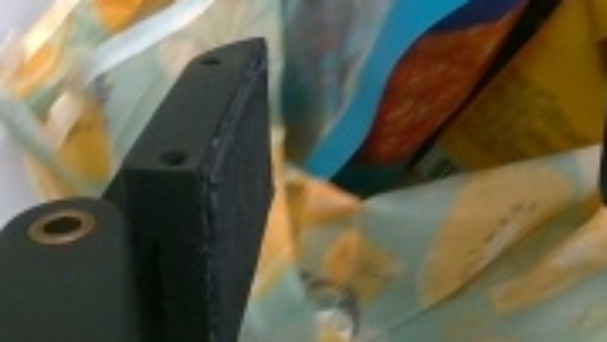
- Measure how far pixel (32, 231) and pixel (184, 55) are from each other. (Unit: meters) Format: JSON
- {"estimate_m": 0.134}
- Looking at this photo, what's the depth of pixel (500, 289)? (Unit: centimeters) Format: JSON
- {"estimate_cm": 18.4}
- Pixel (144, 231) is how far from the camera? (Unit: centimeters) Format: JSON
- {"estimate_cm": 7.9}
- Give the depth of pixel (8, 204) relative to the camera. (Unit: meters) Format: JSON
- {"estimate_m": 0.217}
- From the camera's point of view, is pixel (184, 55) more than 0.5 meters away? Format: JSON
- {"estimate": false}
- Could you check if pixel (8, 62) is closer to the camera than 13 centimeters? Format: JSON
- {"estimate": false}
